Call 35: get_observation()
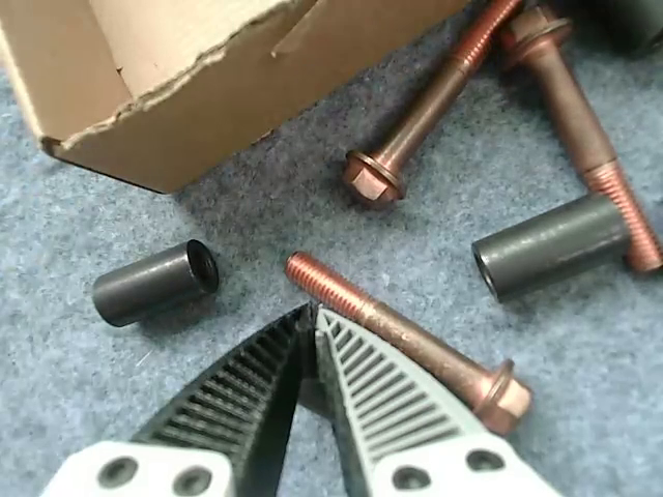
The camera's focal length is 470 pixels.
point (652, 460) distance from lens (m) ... 0.120
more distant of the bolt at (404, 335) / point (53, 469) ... point (53, 469)
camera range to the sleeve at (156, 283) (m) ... 0.137
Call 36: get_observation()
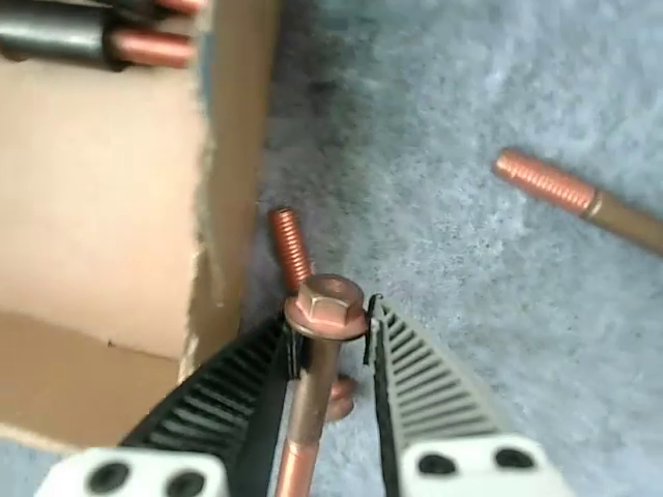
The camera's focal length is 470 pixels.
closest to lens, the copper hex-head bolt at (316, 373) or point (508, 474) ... point (508, 474)
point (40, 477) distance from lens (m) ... 0.222
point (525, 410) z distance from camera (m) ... 0.160
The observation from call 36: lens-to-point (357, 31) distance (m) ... 0.138
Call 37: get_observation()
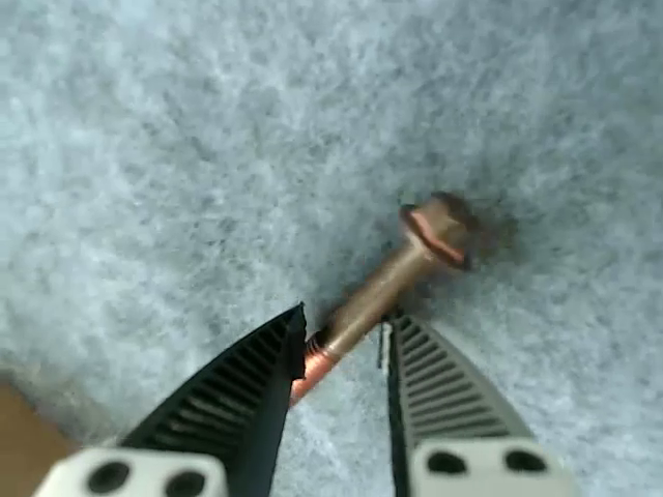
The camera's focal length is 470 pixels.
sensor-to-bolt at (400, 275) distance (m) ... 0.108
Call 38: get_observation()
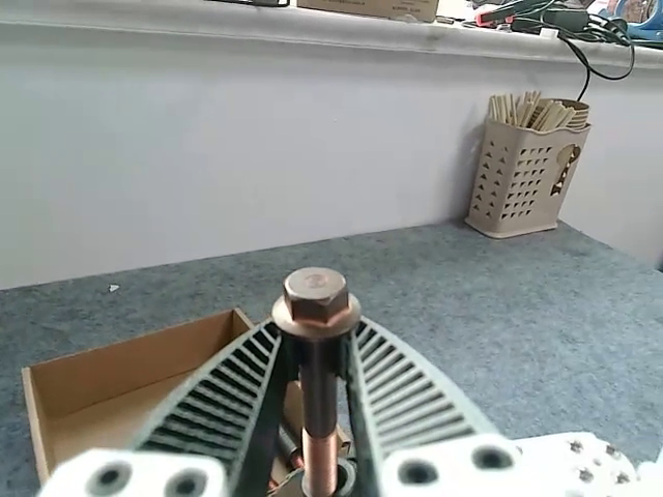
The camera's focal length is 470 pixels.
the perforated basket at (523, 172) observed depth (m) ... 0.624
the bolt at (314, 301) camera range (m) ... 0.113
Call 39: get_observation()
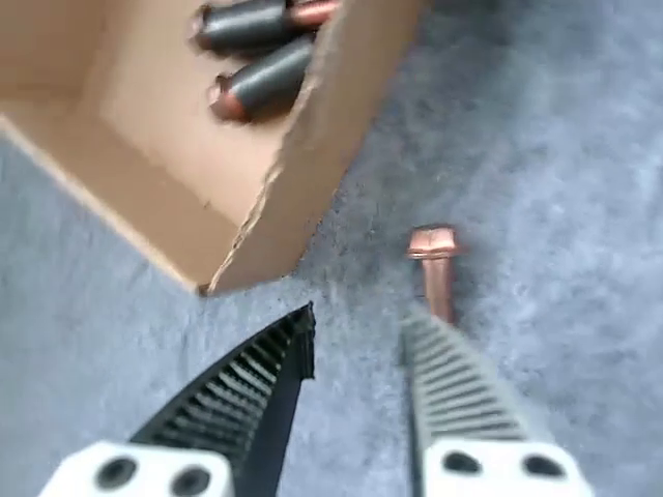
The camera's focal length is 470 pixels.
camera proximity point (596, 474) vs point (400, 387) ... point (596, 474)
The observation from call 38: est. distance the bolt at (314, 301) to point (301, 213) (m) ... 0.462
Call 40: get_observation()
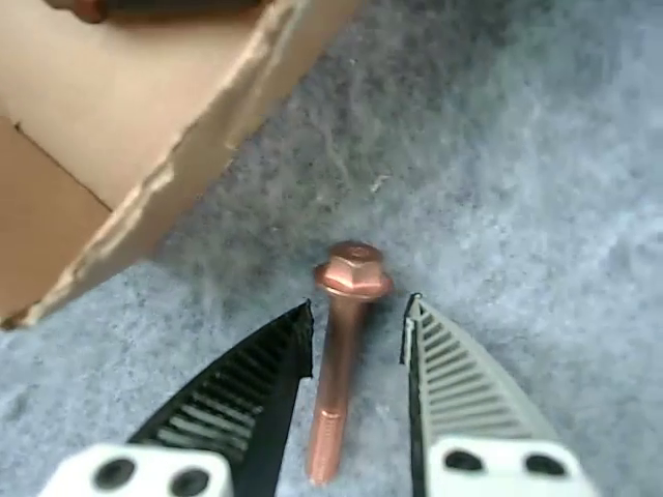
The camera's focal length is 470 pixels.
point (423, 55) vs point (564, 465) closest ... point (564, 465)
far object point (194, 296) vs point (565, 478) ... point (194, 296)
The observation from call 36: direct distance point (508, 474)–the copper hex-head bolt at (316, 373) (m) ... 0.059
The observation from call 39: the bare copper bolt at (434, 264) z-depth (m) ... 0.152
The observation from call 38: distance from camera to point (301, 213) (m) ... 0.571
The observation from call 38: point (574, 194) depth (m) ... 0.800
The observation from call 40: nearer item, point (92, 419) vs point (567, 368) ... point (567, 368)
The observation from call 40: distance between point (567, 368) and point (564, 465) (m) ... 0.057
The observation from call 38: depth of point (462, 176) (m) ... 0.681
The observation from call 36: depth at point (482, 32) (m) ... 0.131
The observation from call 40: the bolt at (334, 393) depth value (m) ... 0.132
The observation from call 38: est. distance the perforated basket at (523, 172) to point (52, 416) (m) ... 0.581
